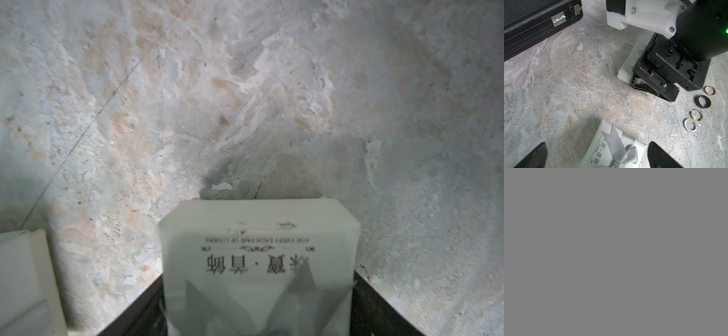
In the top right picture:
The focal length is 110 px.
Is it the case that the spot at pixel x=598, y=147 is closer to the camera than the spot at pixel x=551, y=73? Write 1 for yes and 0 for no. 1
Which is closer to the camera if you compare the spot at pixel x=595, y=55 and the grey bow seen at x=619, y=152? Looks like the grey bow seen at x=619, y=152.
Need depth of the spot at pixel x=562, y=59 from the camera. In centimeters, please. A rough figure will do. Somewhere near 24 centimetres.
Range to the spot at pixel x=662, y=86? In centimeters, please. A rough figure will do. Approximately 15 centimetres.
If I'm looking through this camera, how far away is the spot at pixel x=605, y=88? In centimeters, please. A rough figure will do. Somewhere near 23 centimetres.
Report the depth value at the spot at pixel x=570, y=116. In centimeters, please. A rough figure will do. Somewhere near 20 centimetres.
What's the 3D distance the spot at pixel x=605, y=88 to the grey bow seen at x=619, y=152? In centimeters, please. A rough figure will do. My estimate is 11 centimetres.
